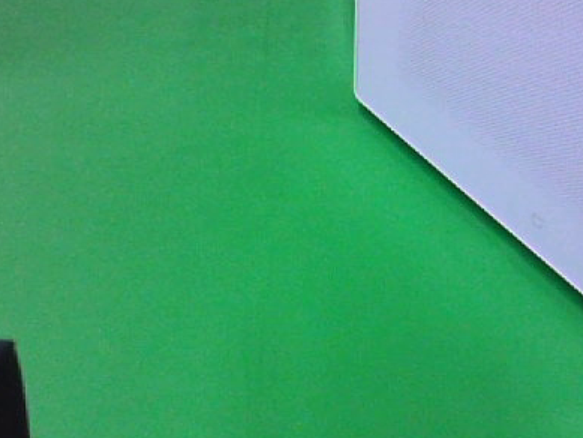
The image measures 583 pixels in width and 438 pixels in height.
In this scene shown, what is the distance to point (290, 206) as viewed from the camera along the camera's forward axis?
47.6 centimetres

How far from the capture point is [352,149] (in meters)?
0.506

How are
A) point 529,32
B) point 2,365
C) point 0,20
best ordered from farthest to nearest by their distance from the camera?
1. point 0,20
2. point 529,32
3. point 2,365

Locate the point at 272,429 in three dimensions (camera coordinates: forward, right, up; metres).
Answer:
(0.375, -0.010, -0.105)

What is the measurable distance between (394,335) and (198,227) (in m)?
0.144

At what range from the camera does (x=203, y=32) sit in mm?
613

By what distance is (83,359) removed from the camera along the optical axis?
16.24 inches

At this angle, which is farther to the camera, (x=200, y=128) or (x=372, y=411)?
(x=200, y=128)

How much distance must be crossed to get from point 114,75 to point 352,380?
0.324 m

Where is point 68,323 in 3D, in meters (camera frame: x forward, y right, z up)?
(0.430, -0.127, -0.059)

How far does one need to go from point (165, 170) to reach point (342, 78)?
15.4 centimetres

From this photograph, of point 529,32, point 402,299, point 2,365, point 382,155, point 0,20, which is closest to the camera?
point 2,365

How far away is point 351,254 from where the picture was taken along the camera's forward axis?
17.56 inches

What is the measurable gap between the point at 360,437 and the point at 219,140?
241mm

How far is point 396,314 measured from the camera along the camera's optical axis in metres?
0.414

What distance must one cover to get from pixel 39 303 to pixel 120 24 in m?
0.284

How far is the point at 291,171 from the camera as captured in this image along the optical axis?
19.56 inches

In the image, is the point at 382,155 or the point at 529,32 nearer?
the point at 529,32

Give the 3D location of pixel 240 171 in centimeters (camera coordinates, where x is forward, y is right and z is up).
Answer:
(50.1, -3.4, 3.2)

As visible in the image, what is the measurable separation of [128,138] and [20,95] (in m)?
0.108

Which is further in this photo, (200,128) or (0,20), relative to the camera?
(0,20)

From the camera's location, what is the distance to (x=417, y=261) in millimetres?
438

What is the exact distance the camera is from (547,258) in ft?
1.395
